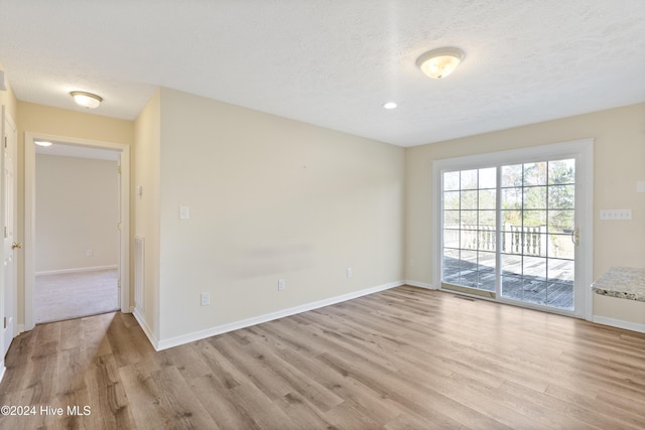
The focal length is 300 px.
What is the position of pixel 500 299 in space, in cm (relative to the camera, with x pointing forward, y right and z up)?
(434, 258, -123)

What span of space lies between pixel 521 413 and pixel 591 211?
2853 millimetres

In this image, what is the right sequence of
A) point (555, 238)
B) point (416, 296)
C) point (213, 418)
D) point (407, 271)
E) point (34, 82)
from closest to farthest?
point (213, 418) → point (34, 82) → point (555, 238) → point (416, 296) → point (407, 271)

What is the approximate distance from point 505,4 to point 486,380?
2.55 meters

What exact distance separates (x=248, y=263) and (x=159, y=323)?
1024mm

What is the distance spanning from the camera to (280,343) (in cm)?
294

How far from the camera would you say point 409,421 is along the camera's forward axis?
1.85 m

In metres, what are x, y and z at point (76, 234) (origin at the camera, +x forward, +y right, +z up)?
(6.34, -5.21, -0.41)

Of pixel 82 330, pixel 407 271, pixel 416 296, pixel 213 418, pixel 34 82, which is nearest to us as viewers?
pixel 213 418

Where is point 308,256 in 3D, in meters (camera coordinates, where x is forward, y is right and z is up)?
(4.00, -0.18, -0.55)

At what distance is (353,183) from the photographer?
4574 mm

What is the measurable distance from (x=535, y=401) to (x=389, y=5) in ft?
8.93

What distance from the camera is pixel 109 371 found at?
2.42m

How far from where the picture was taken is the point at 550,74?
2570 millimetres

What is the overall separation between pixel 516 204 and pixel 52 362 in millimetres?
5471

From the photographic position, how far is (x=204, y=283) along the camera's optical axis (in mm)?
3084

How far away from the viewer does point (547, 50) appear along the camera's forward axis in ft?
7.23

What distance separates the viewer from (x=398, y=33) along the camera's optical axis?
2.01m

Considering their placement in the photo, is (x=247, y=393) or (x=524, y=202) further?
(x=524, y=202)

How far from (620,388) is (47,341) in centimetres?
493

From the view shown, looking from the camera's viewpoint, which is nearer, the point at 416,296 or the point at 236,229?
the point at 236,229

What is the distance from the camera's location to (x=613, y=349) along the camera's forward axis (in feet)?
9.21

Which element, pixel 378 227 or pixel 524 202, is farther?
pixel 378 227
